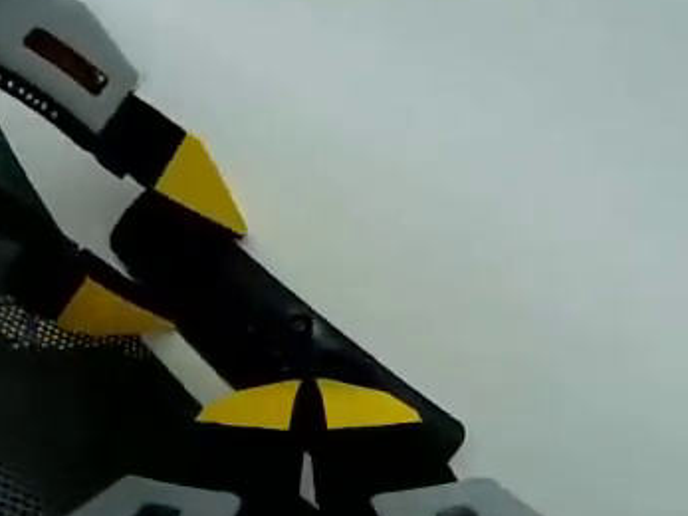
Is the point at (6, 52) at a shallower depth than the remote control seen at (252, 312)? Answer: yes
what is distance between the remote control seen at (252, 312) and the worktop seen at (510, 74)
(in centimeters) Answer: Roughly 14.4 cm.
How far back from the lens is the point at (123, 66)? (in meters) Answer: It's about 0.095 m away.
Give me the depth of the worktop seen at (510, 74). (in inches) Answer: It's roughly 6.3 in from the lens.
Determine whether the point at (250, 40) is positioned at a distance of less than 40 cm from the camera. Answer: yes
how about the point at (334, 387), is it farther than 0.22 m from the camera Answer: no
